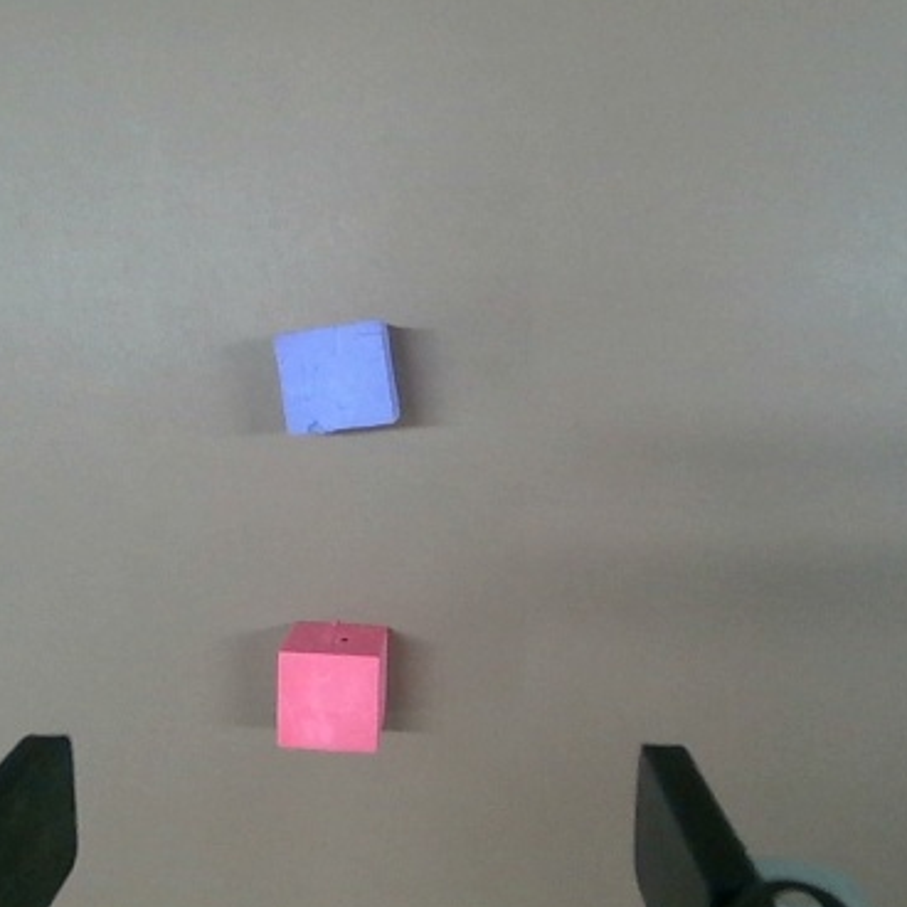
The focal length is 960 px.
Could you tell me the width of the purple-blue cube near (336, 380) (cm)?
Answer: 6.7 centimetres, roughly.
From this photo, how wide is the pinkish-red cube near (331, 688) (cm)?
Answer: Probably around 6.5 centimetres.
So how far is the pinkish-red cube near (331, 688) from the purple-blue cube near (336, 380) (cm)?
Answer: About 18.1 centimetres, straight-line.
